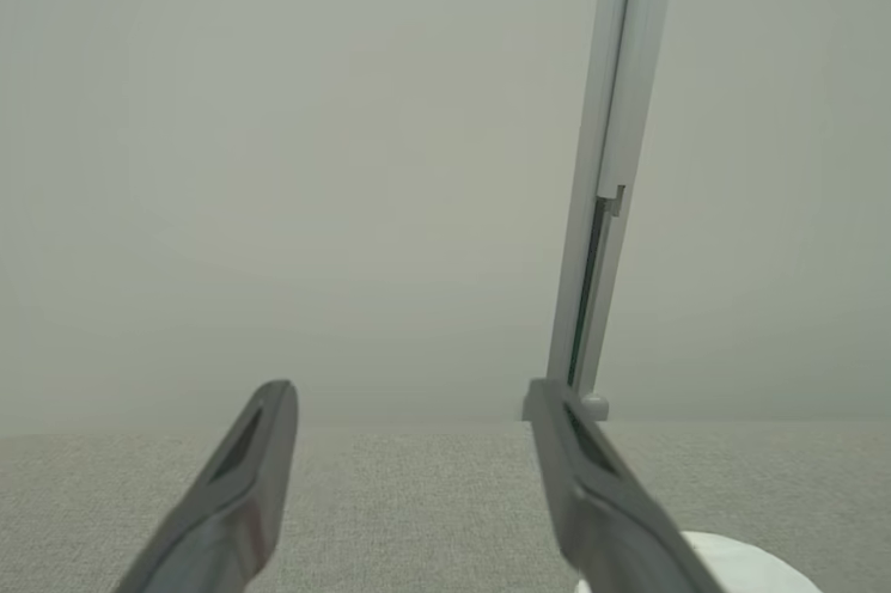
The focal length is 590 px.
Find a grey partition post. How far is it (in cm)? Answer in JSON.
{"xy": [624, 55], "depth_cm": 61.4}
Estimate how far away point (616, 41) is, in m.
0.611
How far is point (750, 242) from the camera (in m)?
0.693
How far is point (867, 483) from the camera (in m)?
0.378
